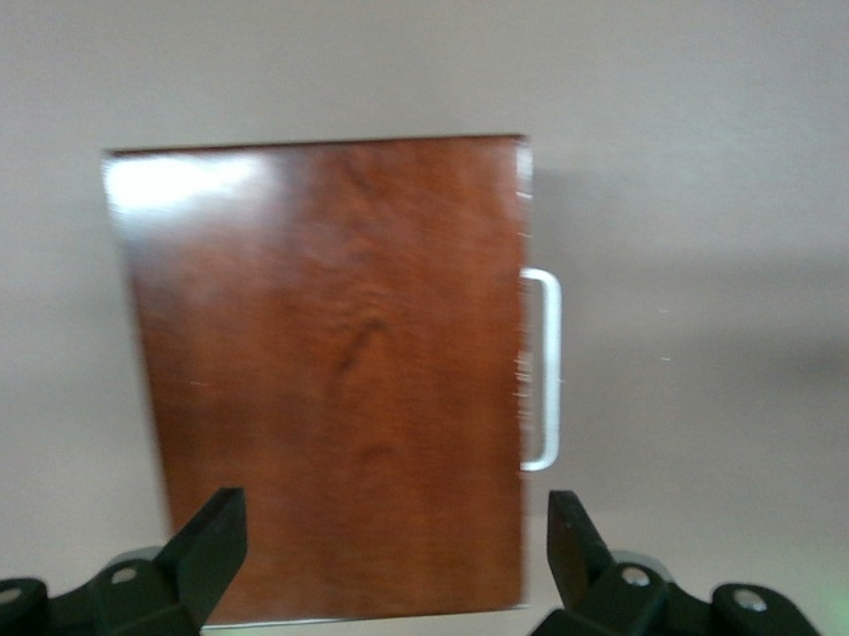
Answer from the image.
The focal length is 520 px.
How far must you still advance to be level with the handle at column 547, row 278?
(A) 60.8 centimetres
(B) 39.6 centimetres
B
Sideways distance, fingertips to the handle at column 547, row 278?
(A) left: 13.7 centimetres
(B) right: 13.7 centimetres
B
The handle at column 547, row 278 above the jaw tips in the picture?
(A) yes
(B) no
A
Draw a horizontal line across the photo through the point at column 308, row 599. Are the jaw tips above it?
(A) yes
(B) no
A
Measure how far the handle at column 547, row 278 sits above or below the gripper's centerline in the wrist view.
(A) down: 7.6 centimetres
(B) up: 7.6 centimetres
B
